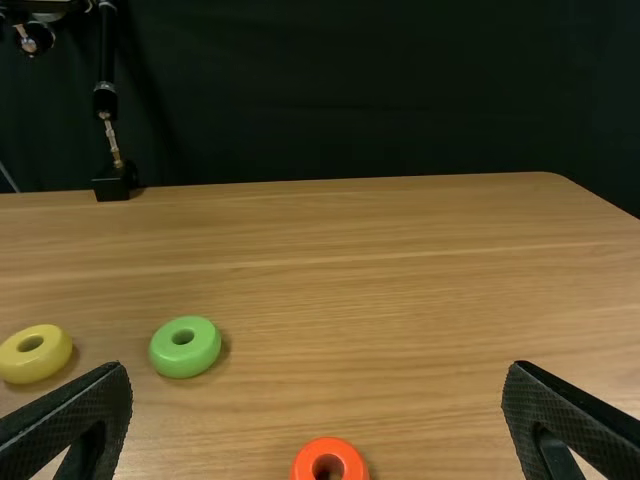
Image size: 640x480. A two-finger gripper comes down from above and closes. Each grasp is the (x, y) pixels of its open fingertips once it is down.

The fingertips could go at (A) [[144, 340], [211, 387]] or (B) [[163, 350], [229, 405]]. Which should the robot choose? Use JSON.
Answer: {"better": "A", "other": "finger_hits_object"}

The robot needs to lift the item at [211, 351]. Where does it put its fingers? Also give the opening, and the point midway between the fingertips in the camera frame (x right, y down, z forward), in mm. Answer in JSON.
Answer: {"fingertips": [[136, 369], [233, 338]], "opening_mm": 74, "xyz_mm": [-99, 87, 302]}

